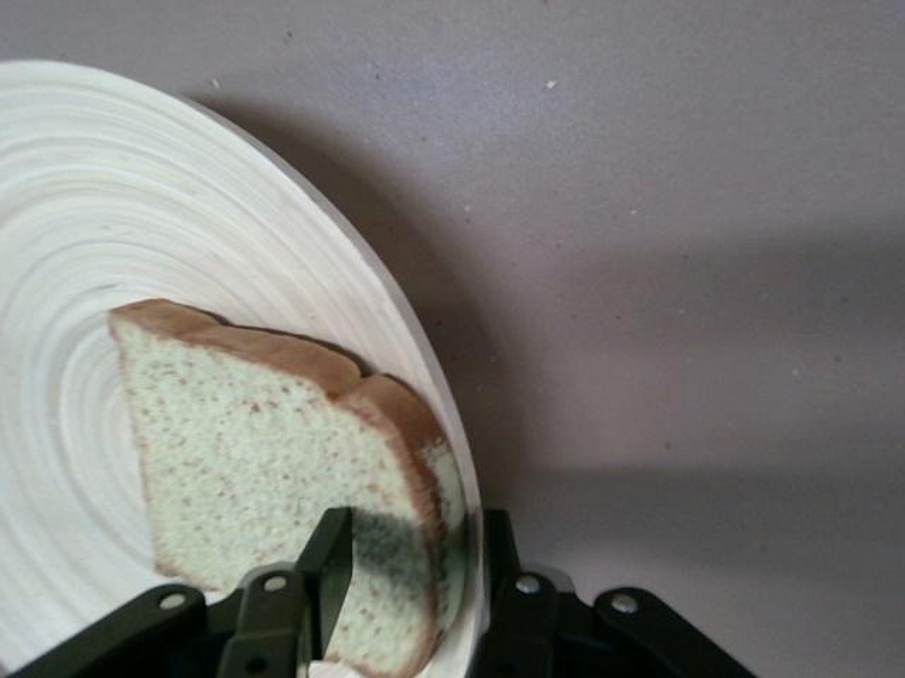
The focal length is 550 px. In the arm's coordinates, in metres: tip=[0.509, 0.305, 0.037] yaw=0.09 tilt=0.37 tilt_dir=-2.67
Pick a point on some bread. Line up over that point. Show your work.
Bread: pixel (262, 430)
Where the gripper would land: (420, 540)
Error right in the image ≈ -0.048 m
Error up in the image ≈ 0.032 m
Image right, in the arm's axes = (cos(yaw), sin(yaw)) = (cos(0.09), sin(0.09)) = (0.996, 0.090)
Image up, in the arm's axes = (-sin(yaw), cos(yaw)) = (-0.090, 0.996)
Move = error right × image right + error up × image up = -0.048 × (0.996, 0.090) + 0.032 × (-0.090, 0.996) = (-0.051, 0.028) m
Target = tip + move = (0.509, 0.305) + (-0.051, 0.028) = (0.458, 0.333) m
Distance to move = √((-0.051)² + 0.028²) = 0.058 m
Lined up to begin with (within 0.02 m)? 0.058 ≥ 0.02, so no
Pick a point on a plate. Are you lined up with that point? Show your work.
Plate: pixel (136, 197)
Where the gripper would land: (420, 540)
Error right in the image ≈ -0.104 m
Error up in the image ≈ 0.101 m
Image right, in the arm's axes = (cos(yaw), sin(yaw)) = (cos(0.09), sin(0.09)) = (0.996, 0.090)
Image up, in the arm's axes = (-sin(yaw), cos(yaw)) = (-0.090, 0.996)
Move = error right × image right + error up × image up = -0.104 × (0.996, 0.090) + 0.101 × (-0.090, 0.996) = (-0.113, 0.091) m
Target = tip + move = (0.509, 0.305) + (-0.113, 0.091) = (0.396, 0.396) m
Distance to move = √((-0.113)² + 0.091²) = 0.145 m
Lined up (within 0.02 m)? 0.145 ≥ 0.02, so no
